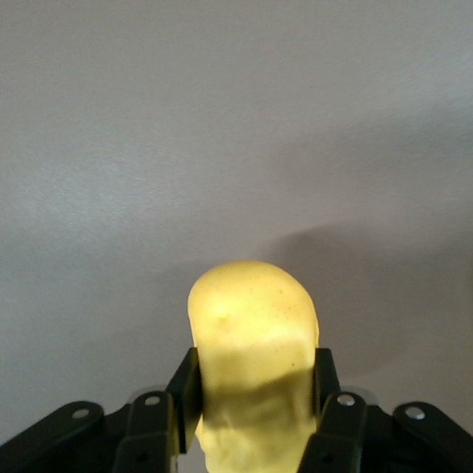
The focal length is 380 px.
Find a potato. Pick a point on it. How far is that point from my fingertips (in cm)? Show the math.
Where the fingertips would meet: pixel (259, 385), depth ≈ 16.4 cm
Potato: pixel (253, 320), depth ≈ 13.6 cm
Ahead = object depth - fingertip depth = 13.6 - 16.4 = -2.8 cm
Right of the fingertips ≈ 0.0 cm
Down from the fingertips ≈ -3.4 cm
Straight-line distance = √(ahead² + right² + down²) = √((-2.8)² + 0.0² + (-3.4)²) = 4.4 cm
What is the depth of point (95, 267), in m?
0.230
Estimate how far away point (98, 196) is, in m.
0.223
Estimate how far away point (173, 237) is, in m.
0.225
